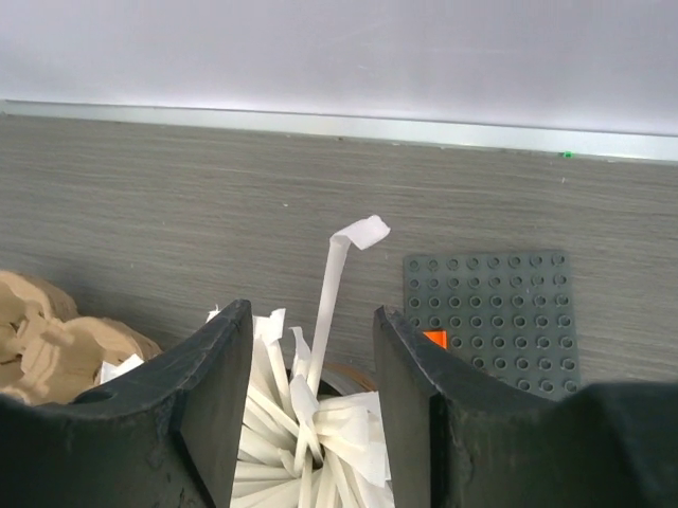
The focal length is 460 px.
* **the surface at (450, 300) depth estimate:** 37.6cm
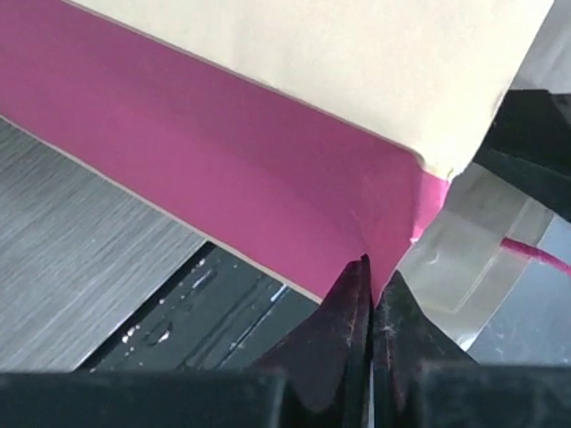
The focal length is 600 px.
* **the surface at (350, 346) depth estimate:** 9.0cm
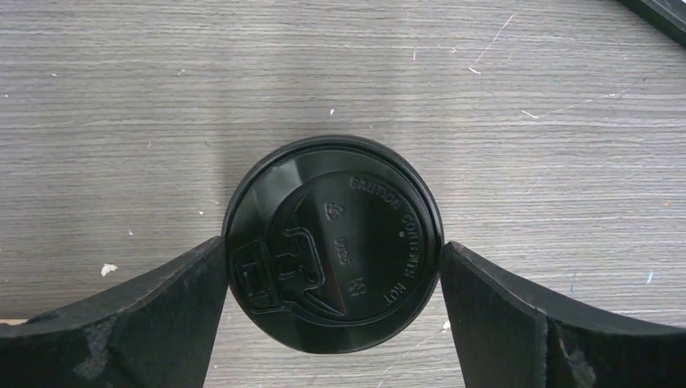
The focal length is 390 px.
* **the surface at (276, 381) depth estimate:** 25.4cm
